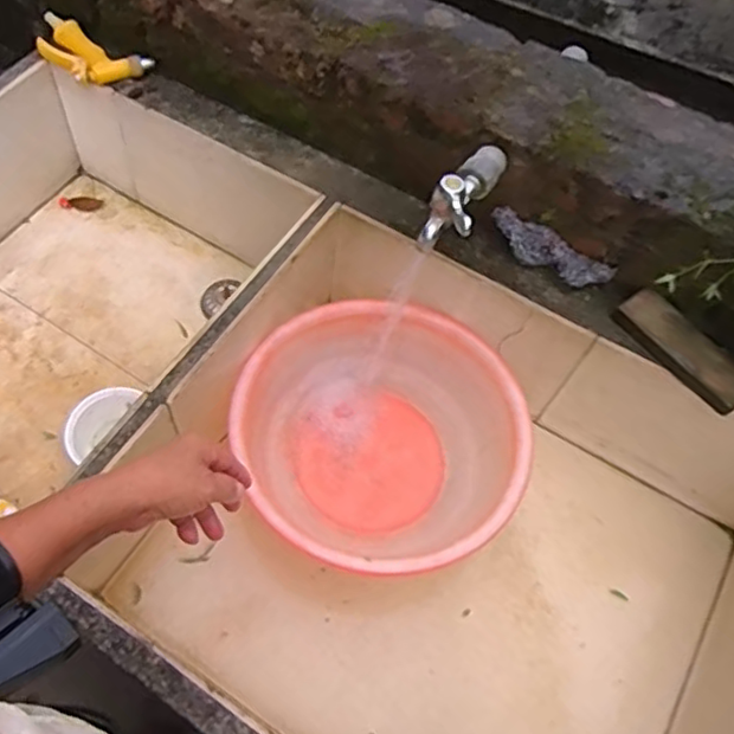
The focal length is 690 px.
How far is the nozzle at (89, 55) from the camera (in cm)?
92.6
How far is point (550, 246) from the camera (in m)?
0.744
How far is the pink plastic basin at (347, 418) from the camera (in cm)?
81.3
